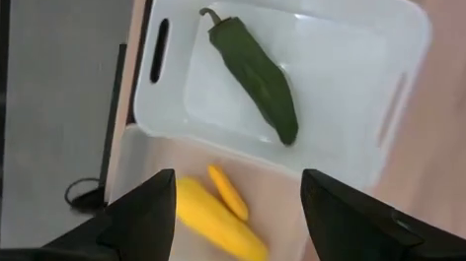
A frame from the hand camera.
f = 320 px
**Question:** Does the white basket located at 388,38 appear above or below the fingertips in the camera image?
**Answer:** above

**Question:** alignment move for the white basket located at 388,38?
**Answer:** 13.6cm to the right; 3.7cm up

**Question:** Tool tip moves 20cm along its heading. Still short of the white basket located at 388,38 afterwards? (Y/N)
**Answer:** N

